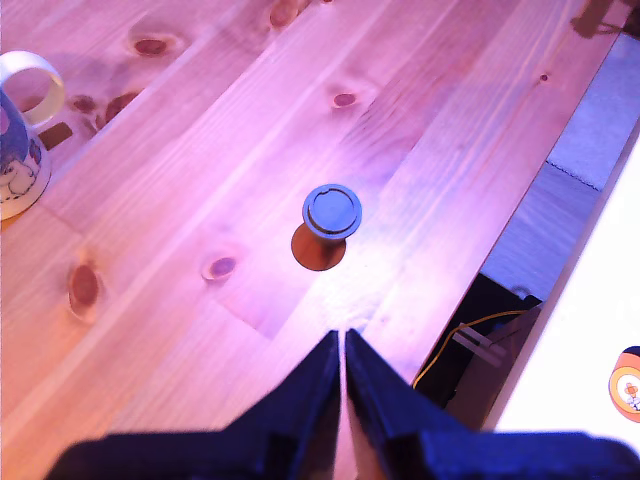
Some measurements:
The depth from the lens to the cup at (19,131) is 26.0 cm.
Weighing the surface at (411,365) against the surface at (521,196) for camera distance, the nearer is the surface at (411,365).
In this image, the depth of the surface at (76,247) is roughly 29.0 cm.
